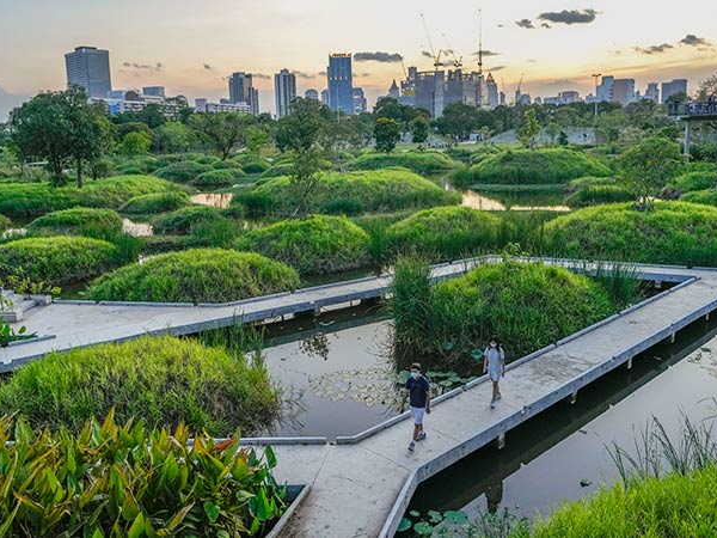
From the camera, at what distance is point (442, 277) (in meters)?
13.5

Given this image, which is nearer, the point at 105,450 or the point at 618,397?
the point at 105,450

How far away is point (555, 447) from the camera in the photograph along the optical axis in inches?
314

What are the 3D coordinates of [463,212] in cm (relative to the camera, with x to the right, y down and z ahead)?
(297, -162, 1893)

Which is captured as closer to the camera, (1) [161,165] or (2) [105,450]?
(2) [105,450]

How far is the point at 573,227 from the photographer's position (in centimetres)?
1719

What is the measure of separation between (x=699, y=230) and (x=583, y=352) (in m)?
8.27

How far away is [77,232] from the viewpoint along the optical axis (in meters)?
20.0

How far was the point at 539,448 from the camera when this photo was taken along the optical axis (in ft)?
26.0

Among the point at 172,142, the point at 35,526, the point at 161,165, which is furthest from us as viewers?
the point at 172,142

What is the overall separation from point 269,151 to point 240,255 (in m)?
53.2

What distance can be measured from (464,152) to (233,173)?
24770mm

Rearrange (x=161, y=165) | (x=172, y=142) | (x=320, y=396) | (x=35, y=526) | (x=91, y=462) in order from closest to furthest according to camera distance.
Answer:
(x=35, y=526)
(x=91, y=462)
(x=320, y=396)
(x=161, y=165)
(x=172, y=142)

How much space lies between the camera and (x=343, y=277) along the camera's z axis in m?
16.3

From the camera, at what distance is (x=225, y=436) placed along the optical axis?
305 inches

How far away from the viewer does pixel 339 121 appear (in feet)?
158

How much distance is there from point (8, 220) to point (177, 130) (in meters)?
36.5

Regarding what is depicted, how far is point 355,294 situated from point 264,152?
52547mm

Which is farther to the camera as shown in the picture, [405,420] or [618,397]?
[618,397]

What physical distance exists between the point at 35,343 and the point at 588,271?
10.3 m

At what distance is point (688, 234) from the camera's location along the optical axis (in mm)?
16077

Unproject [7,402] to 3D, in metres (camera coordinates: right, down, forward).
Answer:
(-4.22, 1.60, 7.74)

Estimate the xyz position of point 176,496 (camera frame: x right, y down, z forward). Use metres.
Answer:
(-1.40, 1.75, 5.01)
